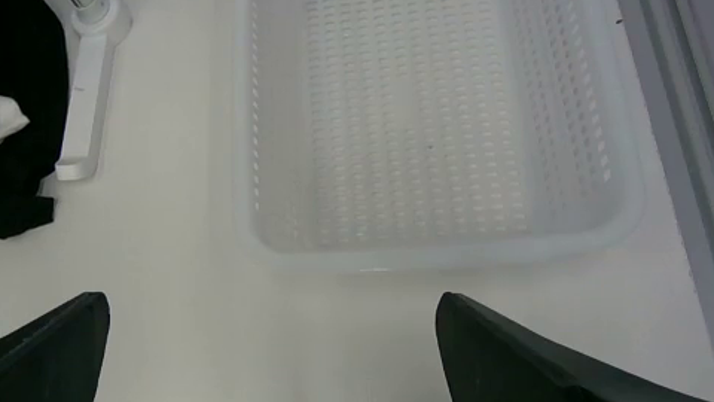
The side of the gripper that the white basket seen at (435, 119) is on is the right.
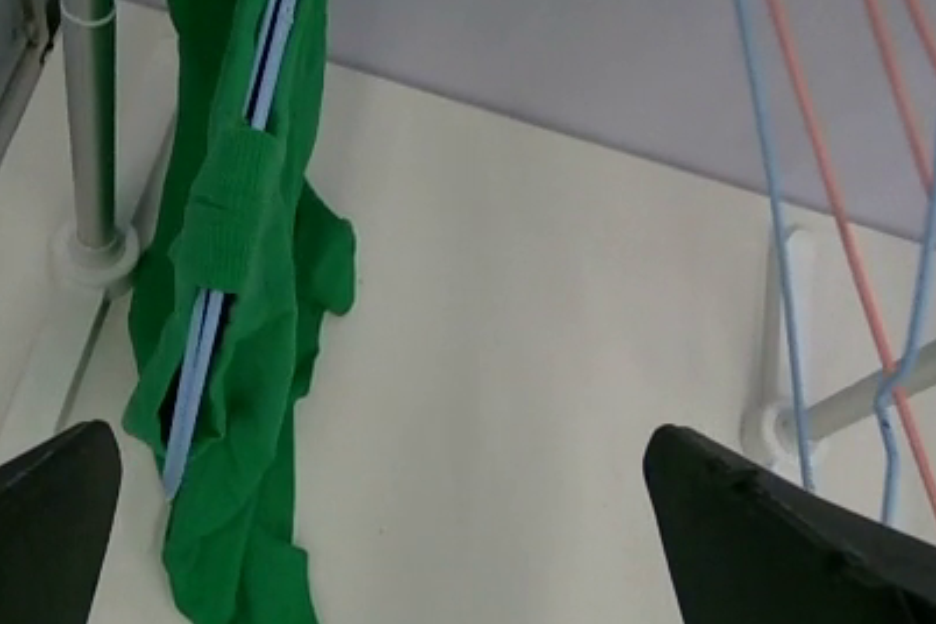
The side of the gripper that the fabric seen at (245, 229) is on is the left.
